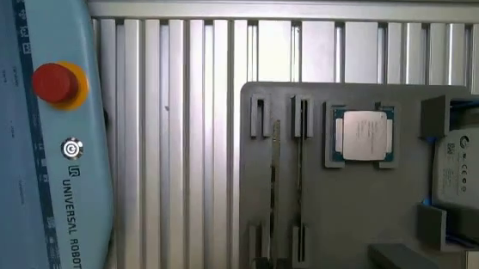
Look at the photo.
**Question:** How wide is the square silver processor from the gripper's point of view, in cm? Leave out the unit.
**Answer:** 3.8

